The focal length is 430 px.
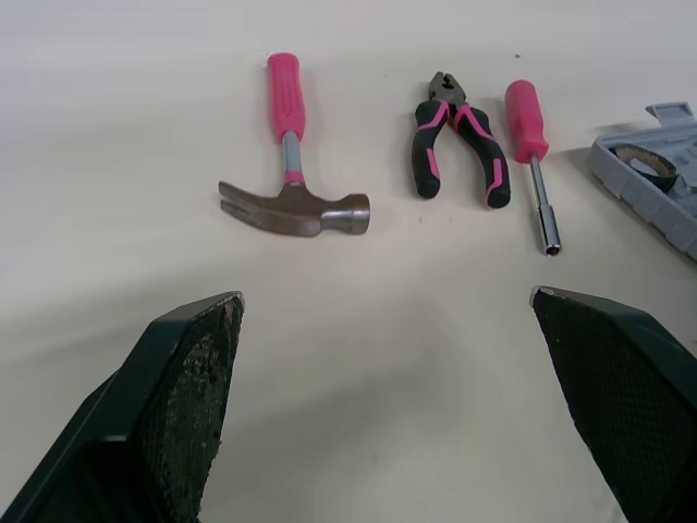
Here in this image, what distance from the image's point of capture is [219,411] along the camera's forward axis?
0.278 ft

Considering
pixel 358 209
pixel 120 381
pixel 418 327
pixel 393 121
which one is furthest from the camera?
pixel 393 121

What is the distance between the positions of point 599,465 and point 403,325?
0.327 ft

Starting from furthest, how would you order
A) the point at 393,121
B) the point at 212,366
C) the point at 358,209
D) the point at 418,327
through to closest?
the point at 393,121, the point at 358,209, the point at 418,327, the point at 212,366

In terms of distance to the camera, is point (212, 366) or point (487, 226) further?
point (487, 226)

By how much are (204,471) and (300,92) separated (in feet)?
0.77

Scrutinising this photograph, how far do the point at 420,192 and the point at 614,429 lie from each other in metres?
0.17

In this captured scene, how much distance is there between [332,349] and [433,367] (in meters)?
0.04

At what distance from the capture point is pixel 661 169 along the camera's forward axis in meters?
0.28

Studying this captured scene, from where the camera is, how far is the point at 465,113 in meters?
0.28

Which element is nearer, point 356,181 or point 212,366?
point 212,366

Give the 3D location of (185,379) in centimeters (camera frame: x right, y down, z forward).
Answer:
(-2.7, 2.0, 6.9)

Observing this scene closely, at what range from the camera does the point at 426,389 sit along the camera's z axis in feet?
0.50

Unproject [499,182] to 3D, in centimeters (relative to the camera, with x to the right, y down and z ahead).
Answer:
(7.8, -4.0, 23.5)

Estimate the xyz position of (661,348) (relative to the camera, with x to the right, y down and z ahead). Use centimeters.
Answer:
(4.8, 1.4, 6.7)

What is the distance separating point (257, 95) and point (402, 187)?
0.11 metres

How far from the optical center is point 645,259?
231 millimetres

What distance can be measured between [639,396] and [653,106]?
33.8cm

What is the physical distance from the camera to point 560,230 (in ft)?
0.77

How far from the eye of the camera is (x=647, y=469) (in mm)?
66

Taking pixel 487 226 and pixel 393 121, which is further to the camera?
pixel 393 121

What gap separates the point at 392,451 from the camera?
0.14 meters

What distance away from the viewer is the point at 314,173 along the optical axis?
230 millimetres
